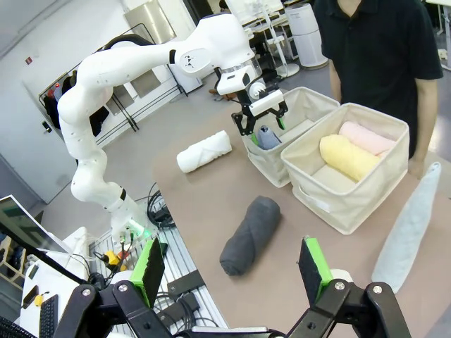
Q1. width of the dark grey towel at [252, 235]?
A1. about 7.9 cm

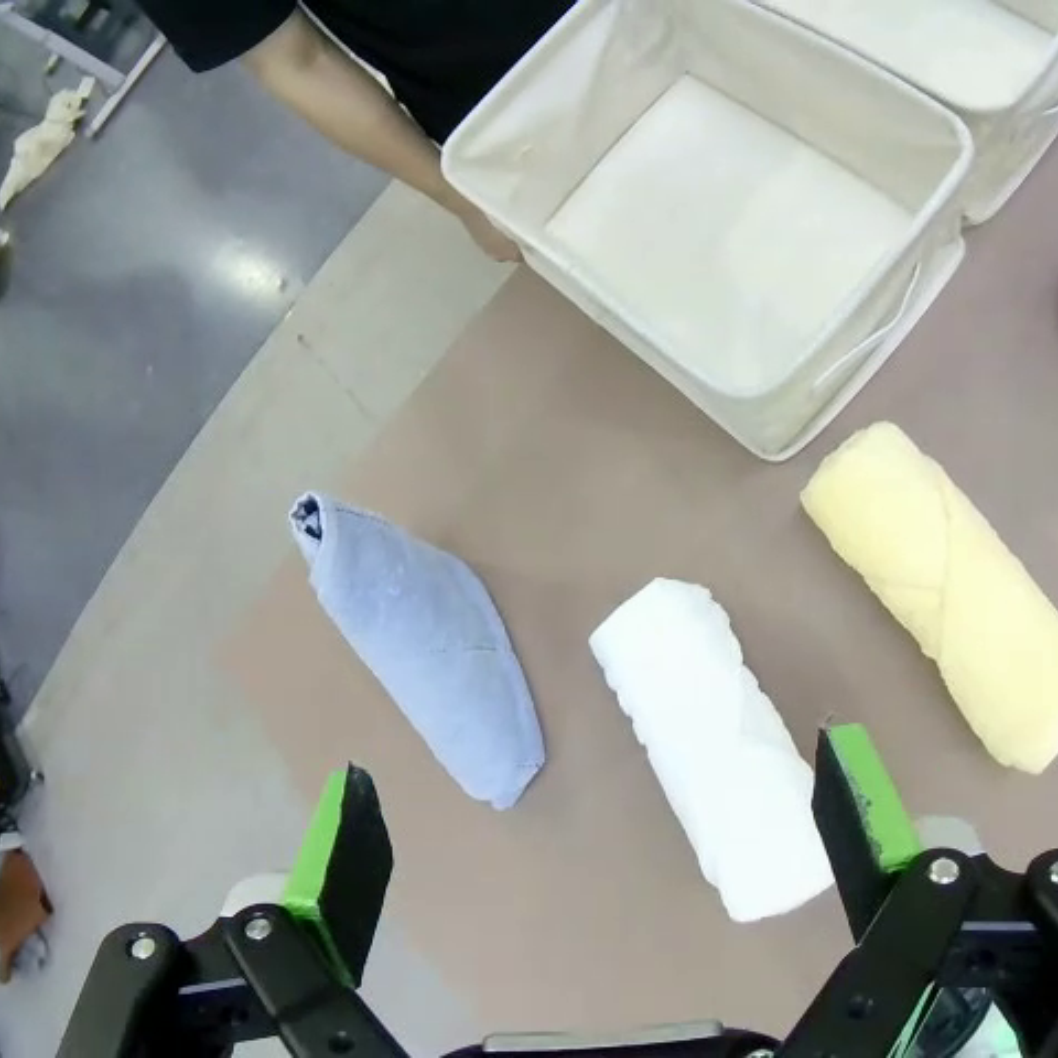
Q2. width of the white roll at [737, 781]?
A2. about 8.2 cm

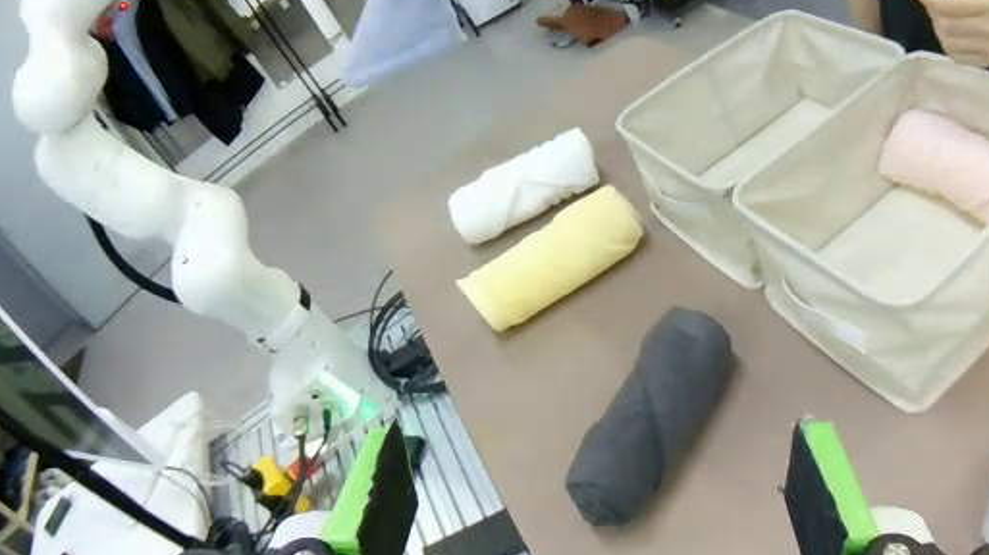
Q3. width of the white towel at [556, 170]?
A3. about 8.2 cm

